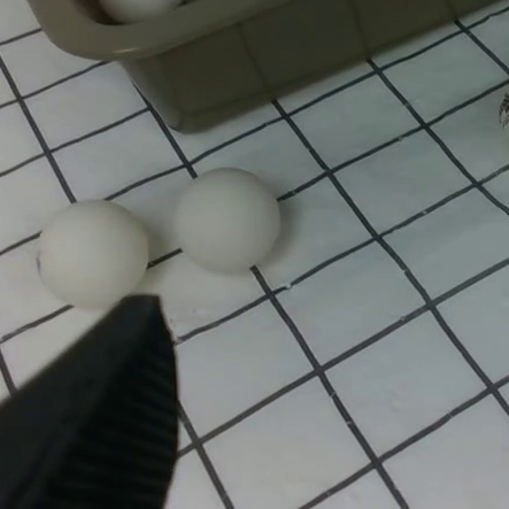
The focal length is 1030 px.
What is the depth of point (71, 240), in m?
0.376
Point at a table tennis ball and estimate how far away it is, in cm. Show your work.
Pixel: (95, 243)
Edge pixels: (39, 255), (148, 255)
Size in pixels = 148 - 39 = 109 px
Actual size ≈ 3.8 cm
Depth = focal length × actual size / size in pixels = 1030 × 3.8 / 109 = 35.9 cm
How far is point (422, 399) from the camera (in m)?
0.361
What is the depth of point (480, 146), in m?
0.434
